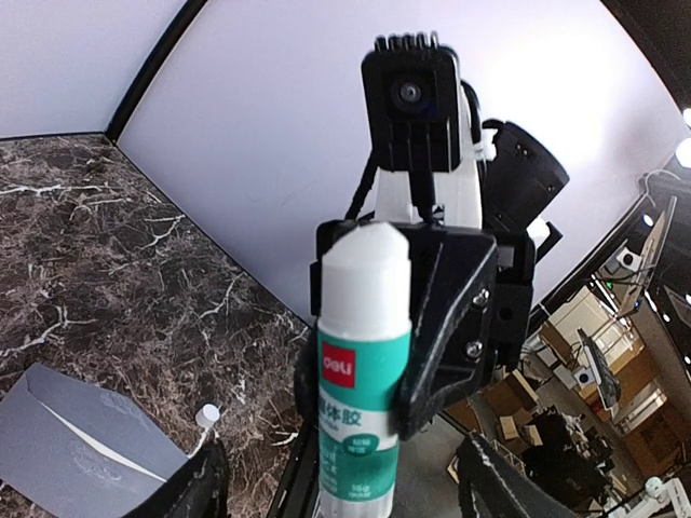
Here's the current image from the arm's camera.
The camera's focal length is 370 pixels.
From the camera's viewpoint, is the letter at (103, 457) closer in than pixel (334, 162)?
Yes.

Which has the larger distance to the camera, pixel (175, 186) or pixel (191, 357)?
Pixel (175, 186).

What's the camera depth reading for pixel (625, 208) (inches)?
24.3 inches.

i need the depth for pixel (267, 125)
In inches, please.
28.1 inches.

